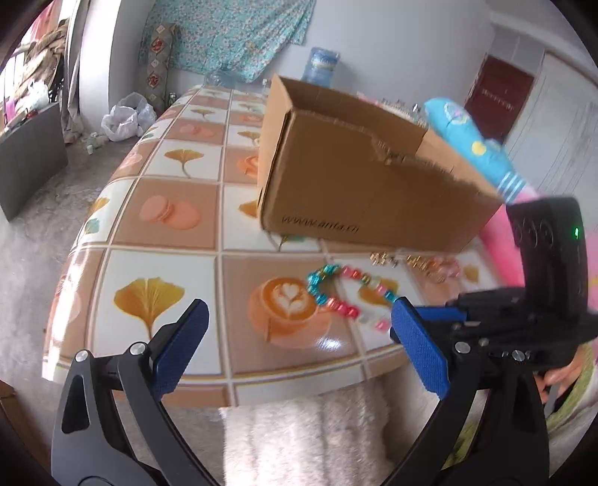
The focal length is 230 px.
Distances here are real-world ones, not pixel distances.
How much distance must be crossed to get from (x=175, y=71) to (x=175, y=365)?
2139 millimetres

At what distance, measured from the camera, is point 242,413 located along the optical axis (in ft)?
0.431

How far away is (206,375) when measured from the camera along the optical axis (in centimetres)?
11.1

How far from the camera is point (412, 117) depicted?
26.87 inches

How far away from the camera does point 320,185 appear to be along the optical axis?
173mm

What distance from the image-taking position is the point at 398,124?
0.383m

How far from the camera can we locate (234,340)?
0.133 meters

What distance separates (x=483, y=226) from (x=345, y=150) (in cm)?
24.7

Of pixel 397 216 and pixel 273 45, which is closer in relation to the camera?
pixel 397 216

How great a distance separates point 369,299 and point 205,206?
175 mm

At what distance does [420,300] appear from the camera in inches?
8.14

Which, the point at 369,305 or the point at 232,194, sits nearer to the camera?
the point at 369,305

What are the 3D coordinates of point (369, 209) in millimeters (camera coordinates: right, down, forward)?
(62, -25, 199)

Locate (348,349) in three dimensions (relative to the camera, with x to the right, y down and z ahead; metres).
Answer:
(0.035, 0.082, 0.152)

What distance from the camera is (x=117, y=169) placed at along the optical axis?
20.9cm

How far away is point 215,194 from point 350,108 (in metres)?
0.286

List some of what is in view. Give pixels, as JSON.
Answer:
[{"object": "necklace", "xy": [347, 295]}]

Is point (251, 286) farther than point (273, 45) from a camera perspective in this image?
No
